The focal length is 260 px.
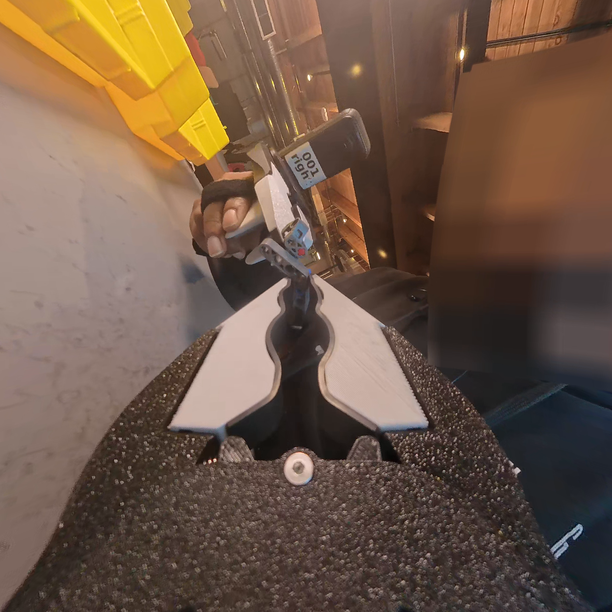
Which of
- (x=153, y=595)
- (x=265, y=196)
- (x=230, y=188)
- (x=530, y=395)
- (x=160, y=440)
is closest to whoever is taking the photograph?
(x=153, y=595)

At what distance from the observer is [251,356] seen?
0.084 m

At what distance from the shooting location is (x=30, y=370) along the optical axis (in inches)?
3.50

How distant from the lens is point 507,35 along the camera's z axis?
2.216 meters

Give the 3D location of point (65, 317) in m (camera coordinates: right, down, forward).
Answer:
(-0.104, 0.005, 0.111)

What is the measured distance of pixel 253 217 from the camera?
0.185 meters

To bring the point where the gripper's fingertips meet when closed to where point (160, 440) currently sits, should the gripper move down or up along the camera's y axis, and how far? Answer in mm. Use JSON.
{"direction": "down", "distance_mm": 46}

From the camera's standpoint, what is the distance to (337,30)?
3.001 meters

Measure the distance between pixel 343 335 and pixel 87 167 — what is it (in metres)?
0.218

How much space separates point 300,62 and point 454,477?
6.475 m

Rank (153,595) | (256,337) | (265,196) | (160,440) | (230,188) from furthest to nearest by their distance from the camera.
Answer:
(230,188) → (265,196) → (256,337) → (160,440) → (153,595)

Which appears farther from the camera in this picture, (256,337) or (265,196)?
(265,196)

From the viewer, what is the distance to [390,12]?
8.978 feet

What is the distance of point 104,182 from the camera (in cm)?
19.4

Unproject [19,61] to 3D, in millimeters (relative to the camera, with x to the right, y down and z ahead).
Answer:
(-182, -155, 163)

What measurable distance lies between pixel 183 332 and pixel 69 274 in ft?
0.289

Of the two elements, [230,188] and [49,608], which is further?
[230,188]

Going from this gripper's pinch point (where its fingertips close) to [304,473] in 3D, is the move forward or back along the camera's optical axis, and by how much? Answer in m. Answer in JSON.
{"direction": "back", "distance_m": 0.100}

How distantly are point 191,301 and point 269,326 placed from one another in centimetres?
17.8

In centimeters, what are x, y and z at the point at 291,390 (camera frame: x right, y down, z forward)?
(-1.7, 10.2, 31.0)

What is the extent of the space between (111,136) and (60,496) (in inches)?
11.51

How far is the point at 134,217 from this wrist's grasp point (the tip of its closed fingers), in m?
0.166

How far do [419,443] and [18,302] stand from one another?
0.467 ft

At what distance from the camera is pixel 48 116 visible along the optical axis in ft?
0.542

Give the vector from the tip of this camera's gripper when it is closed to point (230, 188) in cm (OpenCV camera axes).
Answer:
(-6.0, -7.8, 5.0)

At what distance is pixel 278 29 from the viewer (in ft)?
14.571

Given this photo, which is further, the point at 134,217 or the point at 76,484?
the point at 134,217
